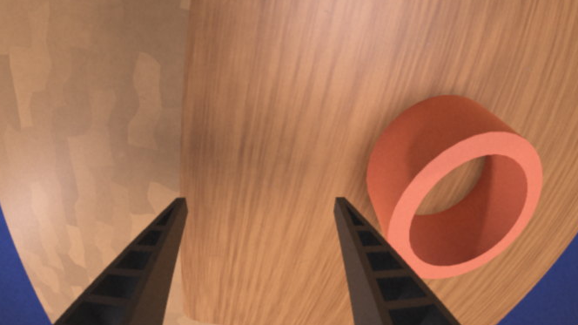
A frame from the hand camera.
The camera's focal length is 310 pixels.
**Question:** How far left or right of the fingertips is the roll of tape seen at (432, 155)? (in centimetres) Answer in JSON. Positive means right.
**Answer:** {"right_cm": 7}

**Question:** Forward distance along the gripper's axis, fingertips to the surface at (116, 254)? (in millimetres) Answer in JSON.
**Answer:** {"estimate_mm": 60}

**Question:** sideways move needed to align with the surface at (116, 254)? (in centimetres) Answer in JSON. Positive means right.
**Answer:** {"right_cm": -12}

